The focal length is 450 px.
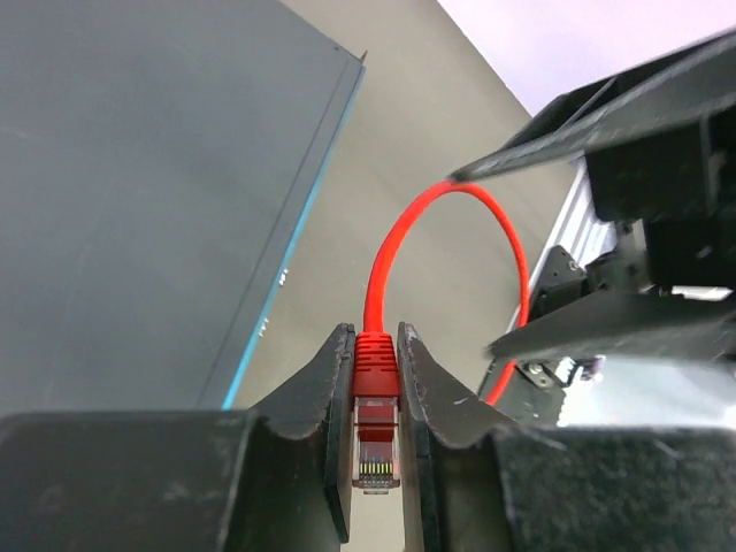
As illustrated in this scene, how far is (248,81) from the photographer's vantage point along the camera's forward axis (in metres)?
0.37

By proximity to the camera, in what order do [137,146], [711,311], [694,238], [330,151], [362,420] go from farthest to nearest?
[330,151], [137,146], [694,238], [711,311], [362,420]

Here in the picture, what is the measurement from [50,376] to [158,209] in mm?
122

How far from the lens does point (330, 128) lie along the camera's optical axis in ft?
1.33

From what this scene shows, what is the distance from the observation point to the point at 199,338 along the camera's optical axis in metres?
0.30

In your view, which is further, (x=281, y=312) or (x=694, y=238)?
(x=281, y=312)

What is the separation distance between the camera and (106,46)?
1.038 ft

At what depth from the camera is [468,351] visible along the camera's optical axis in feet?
1.58

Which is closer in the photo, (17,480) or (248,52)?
(17,480)

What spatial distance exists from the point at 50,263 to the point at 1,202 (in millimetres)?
43

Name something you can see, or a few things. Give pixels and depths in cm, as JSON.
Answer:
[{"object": "red plug", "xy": [376, 420], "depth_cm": 11.3}]

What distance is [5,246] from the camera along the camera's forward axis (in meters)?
0.26

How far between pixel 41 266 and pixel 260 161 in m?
0.17

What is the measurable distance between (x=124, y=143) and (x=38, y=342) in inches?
5.55

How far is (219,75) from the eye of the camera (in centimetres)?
35.9

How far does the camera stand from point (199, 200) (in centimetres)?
32.4

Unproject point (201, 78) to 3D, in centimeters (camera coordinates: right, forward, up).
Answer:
(-13.5, 35.0, 15.6)

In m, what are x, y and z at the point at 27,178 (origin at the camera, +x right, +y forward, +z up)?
(-0.211, 0.270, 0.060)
